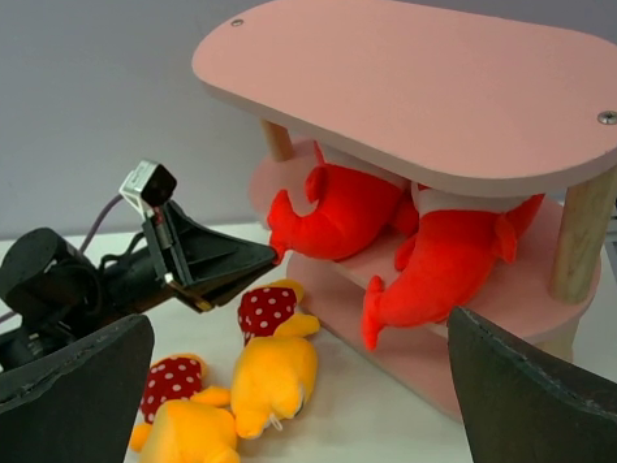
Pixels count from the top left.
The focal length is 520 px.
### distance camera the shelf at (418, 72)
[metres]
approx. 0.380m

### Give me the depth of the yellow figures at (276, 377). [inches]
approx. 21.4in

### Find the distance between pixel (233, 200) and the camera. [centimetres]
approx. 83.8cm

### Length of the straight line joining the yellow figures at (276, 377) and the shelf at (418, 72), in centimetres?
approx. 33.9cm

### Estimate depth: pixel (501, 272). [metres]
approx. 0.438m

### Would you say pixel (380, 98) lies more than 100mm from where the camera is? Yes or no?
yes

